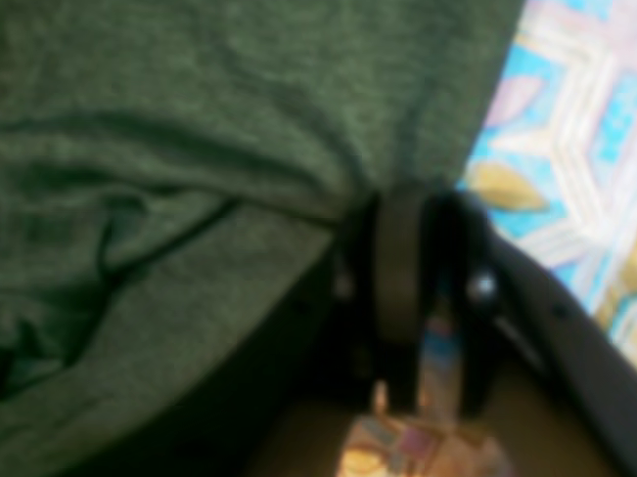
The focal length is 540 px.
depth at the surface at (284,100) (centimeters):
12
the surface at (145,145) vs the surface at (442,53) farther:
surface at (145,145)
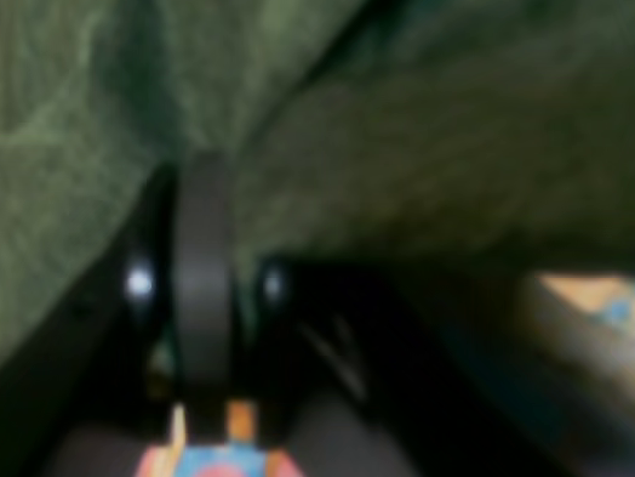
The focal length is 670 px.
depth at the surface at (204,121) (centimeters):
12
